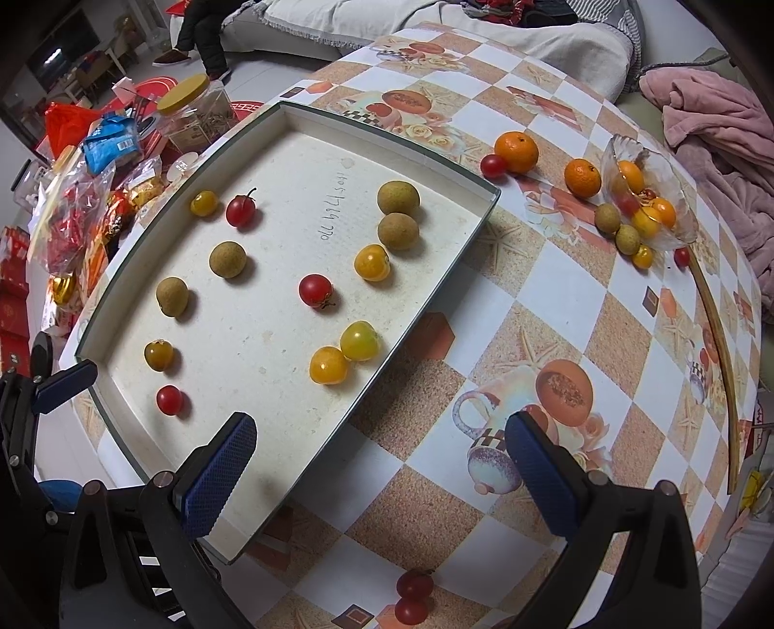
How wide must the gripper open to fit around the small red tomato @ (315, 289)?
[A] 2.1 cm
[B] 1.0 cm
A
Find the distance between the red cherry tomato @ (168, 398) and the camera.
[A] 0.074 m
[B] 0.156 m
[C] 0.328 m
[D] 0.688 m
B
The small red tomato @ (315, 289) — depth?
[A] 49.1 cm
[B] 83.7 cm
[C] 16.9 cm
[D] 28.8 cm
C
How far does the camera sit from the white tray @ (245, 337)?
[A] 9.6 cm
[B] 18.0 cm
B
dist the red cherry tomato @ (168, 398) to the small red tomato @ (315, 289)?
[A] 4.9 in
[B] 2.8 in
A
